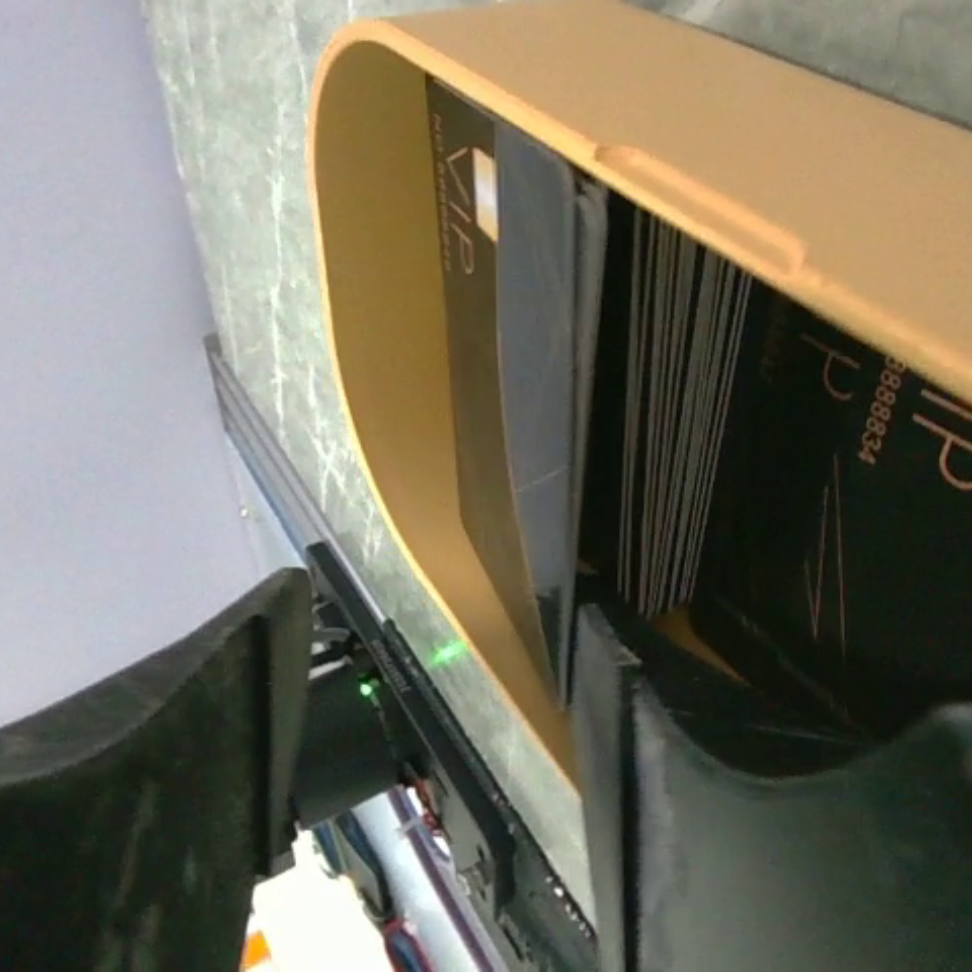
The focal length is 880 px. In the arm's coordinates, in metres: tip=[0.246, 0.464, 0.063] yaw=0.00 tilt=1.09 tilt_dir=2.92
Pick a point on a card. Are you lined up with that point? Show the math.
Card: pixel (519, 385)
Where the gripper would land if it went straight down: (514, 564)
Gap right in the picture: about 0.002 m
Gap up in the picture: about 0.038 m
Picture right, in the arm's axes = (cos(yaw), sin(yaw)) = (cos(0.00), sin(0.00)) = (1.000, 0.000)
Picture up, in the arm's axes = (-sin(yaw), cos(yaw)) = (0.000, 1.000)
Move = gap right * picture right + gap up * picture up = 0.002 * (1.000, 0.000) + 0.038 * (0.000, 1.000) = (0.002, 0.038) m
Goal = tip + move = (0.246, 0.464) + (0.002, 0.038) = (0.248, 0.502) m
Distance to move = sqrt(0.002^2 + 0.038^2) = 0.038 m
Lined up (within 0.02 m)? 0.038 >= 0.02, so no
